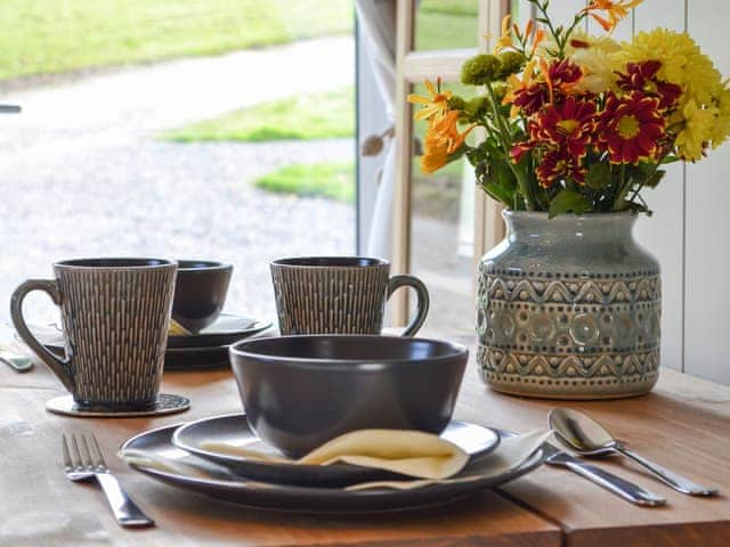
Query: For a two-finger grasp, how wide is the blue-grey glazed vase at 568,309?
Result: 0.16 m
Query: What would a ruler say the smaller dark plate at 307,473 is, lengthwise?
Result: 0.21 m
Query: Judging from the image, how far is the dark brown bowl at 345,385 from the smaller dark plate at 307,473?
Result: 0.06 m
